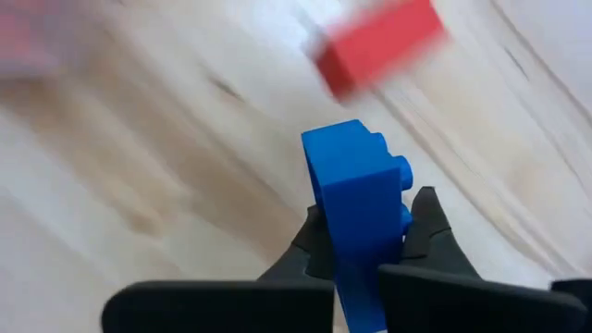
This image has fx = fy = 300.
Check if the blue block @ [356, 208] is closer to camera than the red block @ [379, 45]. Answer: yes
Check if point [54, 233] is closer to camera than point [110, 16]. Answer: no
Check if point [27, 286] is closer to camera than point [226, 84]. Answer: no
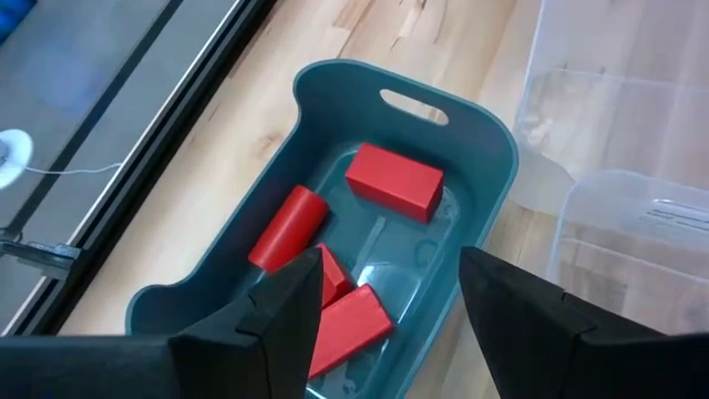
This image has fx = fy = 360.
Check if the teal tray @ [486, 122] is closer to camera than point [552, 344]. Answer: no
Check if point [95, 83] is closer to camera than point [473, 85]. Answer: no
Check if point [651, 321] is closer to camera than point [21, 188]. Answer: yes
